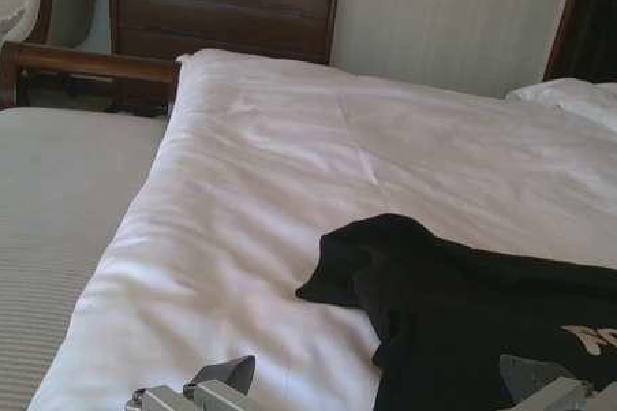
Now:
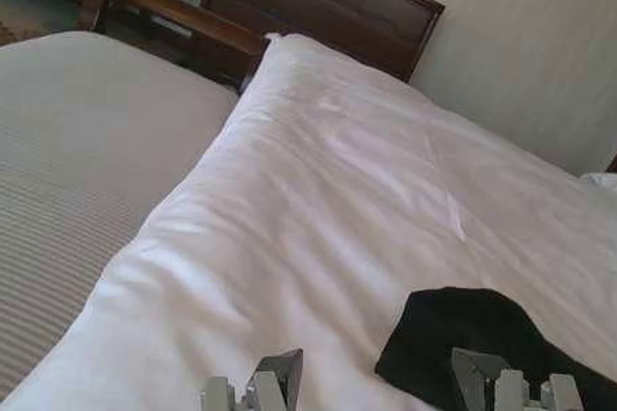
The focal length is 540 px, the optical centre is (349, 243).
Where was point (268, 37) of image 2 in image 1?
[179, 61]
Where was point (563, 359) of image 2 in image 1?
[462, 250]
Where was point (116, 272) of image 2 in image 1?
[88, 289]
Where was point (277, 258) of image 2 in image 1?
[211, 242]
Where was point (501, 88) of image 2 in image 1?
[420, 36]
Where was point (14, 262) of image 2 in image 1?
[10, 318]
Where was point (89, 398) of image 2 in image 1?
[84, 365]
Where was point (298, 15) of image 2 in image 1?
[208, 29]
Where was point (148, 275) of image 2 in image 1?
[111, 282]
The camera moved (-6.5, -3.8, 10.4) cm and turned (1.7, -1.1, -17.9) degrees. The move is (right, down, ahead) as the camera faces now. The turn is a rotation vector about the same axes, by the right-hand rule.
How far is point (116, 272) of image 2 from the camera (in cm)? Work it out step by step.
In image 1: (88, 289)
Lens distortion: small
Corrected for the turn = (88, 289) rotated by (-1.7, 1.1, 17.9) degrees = (96, 224)
Shift in y = 224 - 272 = -48 px
Pixels from centre = 224 - 243 = -19 px
Depth = (focal length * move down - pixels from centre * move ahead) / shift = (540 * (-3.8) - (-19) * 10.4) / (-48) = (-2052 - (-197.6)) / (-48) = -1854.4 / (-48) = 38.6 cm
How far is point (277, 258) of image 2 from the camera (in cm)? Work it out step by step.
In image 1: (211, 242)
Lens distortion: small
Corrected for the turn = (211, 242) rotated by (-1.7, 1.1, 17.9) degrees = (226, 217)
Shift in x = 226 - 277 = -51 px
Pixels from centre = 226 - 349 = -123 px
Depth = (focal length * move right - pixels from centre * move ahead) / shift = (540 * (-6.5) - (-123) * 10.4) / (-51) = (-3510 - (-1279.2)) / (-51) = -2230.8 / (-51) = 43.7 cm
